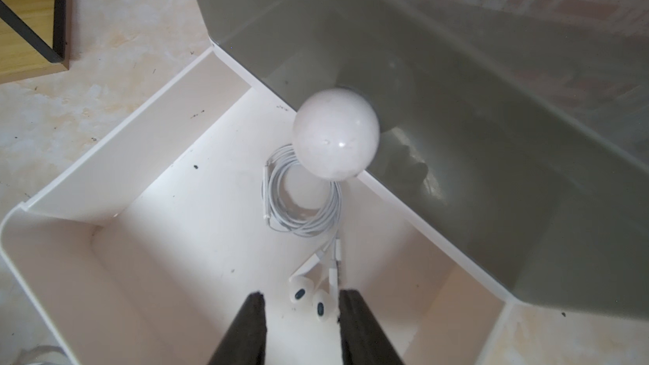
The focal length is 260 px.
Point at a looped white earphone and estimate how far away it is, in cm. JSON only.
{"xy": [301, 286], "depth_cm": 16.1}
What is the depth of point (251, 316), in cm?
8.2
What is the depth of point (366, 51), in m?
0.078
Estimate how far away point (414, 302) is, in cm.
16.4
